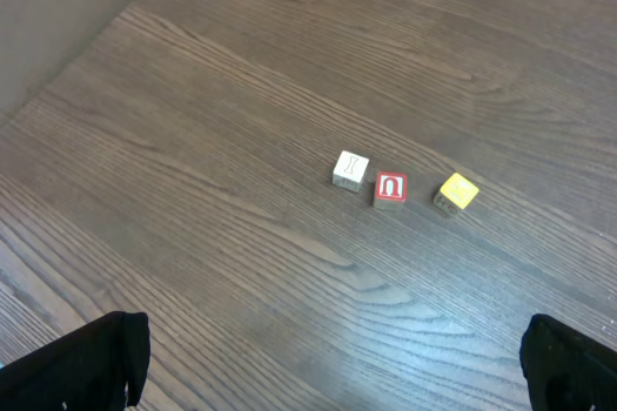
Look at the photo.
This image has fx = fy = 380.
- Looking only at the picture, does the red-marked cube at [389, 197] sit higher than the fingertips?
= yes
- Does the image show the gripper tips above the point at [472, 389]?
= yes
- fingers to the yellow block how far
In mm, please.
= 325
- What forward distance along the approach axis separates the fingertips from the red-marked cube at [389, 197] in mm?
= 277
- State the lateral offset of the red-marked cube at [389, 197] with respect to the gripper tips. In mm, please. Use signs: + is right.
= +68
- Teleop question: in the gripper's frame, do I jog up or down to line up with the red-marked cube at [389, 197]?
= down
